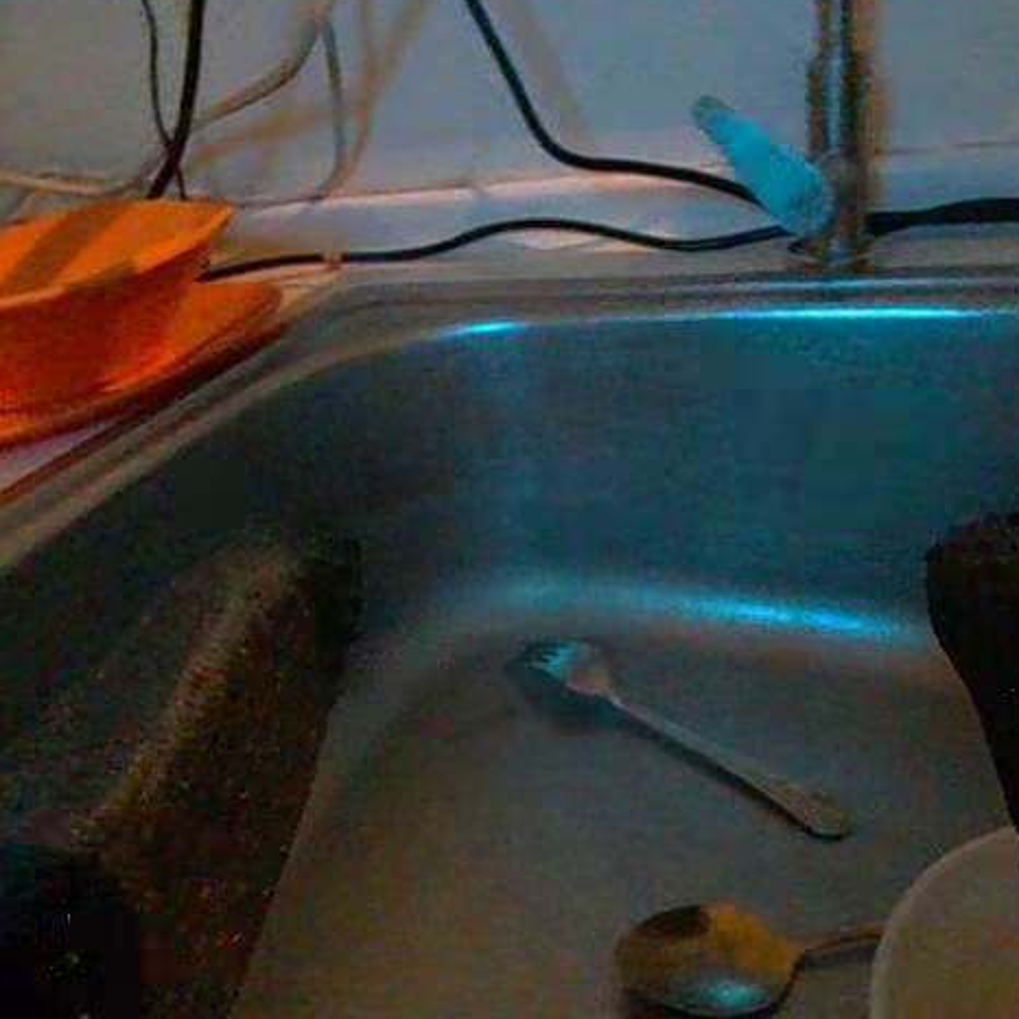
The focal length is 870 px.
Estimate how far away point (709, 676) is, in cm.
43.5
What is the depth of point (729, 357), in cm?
40.4
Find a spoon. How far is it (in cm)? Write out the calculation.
Location: (716, 956)
Edge pixels: (615, 961), (834, 961)
Apparent size = 834 − 615 = 219 px
Real size ≈ 8.1 cm
Distance = focal length × real size / apparent size = 870 × 8.1 / 219 = 32.2 cm
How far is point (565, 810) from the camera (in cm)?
39.1
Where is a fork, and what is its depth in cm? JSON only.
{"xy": [587, 672], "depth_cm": 44.2}
